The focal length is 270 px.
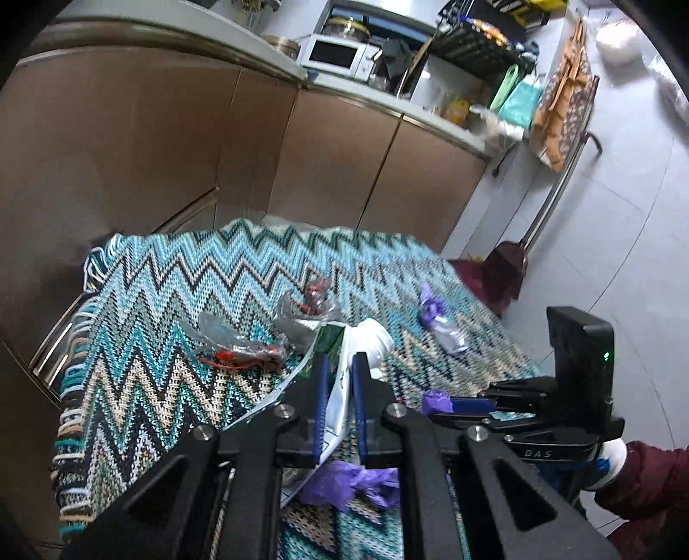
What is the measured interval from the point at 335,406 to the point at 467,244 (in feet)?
3.784

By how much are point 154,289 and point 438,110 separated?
1.673 metres

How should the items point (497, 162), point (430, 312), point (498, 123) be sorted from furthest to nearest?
point (497, 162) > point (498, 123) > point (430, 312)

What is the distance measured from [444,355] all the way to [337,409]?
0.793 ft

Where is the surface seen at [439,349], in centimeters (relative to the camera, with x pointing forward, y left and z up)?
(31.5, -12.6, -7.5)

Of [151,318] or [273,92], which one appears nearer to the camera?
[151,318]

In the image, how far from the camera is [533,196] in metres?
0.832

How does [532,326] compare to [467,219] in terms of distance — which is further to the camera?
[467,219]

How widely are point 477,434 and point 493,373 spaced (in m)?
0.307

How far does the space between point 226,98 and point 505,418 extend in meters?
0.731

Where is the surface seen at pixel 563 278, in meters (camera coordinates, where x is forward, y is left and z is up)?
(0.642, -0.730, 0.039)

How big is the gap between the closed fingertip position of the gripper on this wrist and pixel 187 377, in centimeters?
14.1

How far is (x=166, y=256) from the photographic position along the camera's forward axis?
0.272 meters

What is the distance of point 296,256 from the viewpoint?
357mm

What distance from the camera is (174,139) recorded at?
1.039ft

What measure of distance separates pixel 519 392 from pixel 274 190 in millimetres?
1224

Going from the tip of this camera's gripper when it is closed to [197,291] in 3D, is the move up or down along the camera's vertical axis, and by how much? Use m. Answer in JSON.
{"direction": "up", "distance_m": 0.034}

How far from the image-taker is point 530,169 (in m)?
0.806

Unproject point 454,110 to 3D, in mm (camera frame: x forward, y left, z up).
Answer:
(1169, -654, 1040)

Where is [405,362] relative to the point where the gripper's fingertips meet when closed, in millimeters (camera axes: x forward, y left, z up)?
(151, -71, -45)

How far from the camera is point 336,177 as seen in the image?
111.2 cm

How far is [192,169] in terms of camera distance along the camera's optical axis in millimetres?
421

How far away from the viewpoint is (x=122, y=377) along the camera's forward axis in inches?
5.95

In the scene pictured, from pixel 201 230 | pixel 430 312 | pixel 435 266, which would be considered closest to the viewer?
pixel 430 312

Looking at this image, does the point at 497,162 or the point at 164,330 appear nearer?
the point at 164,330

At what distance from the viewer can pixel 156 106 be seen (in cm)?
23.3

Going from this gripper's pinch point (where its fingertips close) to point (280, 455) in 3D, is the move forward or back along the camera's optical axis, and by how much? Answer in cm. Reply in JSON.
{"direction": "back", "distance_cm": 6.7}
